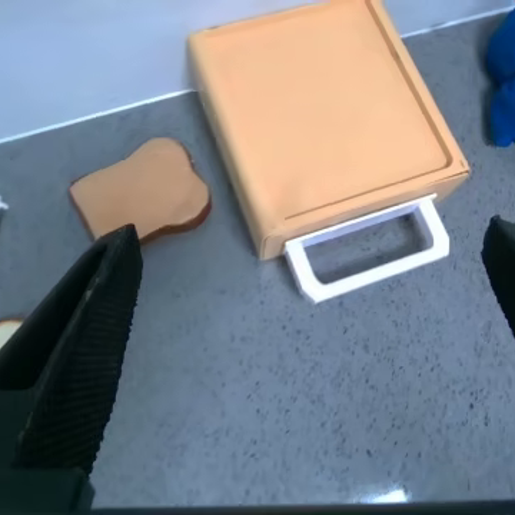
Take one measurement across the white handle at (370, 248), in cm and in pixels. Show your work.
Physical size: about 14.7 cm
Edge pixels: (295, 274), (443, 225)
Size in the image = sqrt((443 - 295)^2 + (274 - 225)^2) = 156 px
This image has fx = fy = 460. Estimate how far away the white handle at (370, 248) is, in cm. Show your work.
Depth = focal length * physical size / size in the image = 460 * 14.7 / 156 = 43.3 cm
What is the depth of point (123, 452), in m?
0.39
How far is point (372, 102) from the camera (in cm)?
42.4
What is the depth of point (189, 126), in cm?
48.6
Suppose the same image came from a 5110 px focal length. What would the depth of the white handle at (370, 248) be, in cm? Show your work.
Depth = focal length * physical size / size in the image = 5110 * 14.7 / 156 = 481.5 cm
